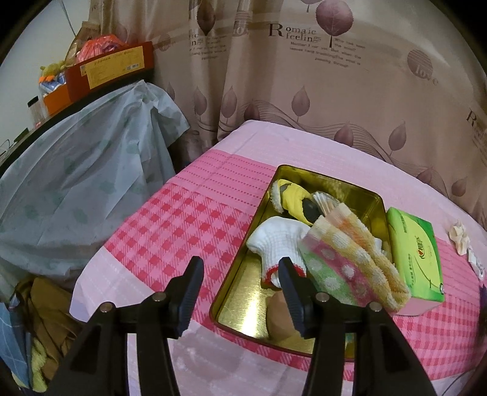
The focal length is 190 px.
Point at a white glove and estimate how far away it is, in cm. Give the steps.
Position in the image: (274, 241)
Opposite edges: (249, 249), (300, 253)
Size in pixels = sqrt((300 - 249)**2 + (253 - 249)**2) = 51 px
Actual size ~ 5.5 cm
Distance = focal length * actual size / size in pixels = 190 * 5.5 / 51 = 20.5 cm
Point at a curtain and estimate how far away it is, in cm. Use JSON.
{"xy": [304, 91], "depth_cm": 40.5}
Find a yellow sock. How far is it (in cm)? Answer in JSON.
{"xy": [294, 196], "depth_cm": 24.5}
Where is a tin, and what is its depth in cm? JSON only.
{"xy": [250, 317], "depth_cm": 17.2}
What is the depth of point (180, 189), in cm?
30.6
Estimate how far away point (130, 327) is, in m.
0.06
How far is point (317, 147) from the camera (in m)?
0.41
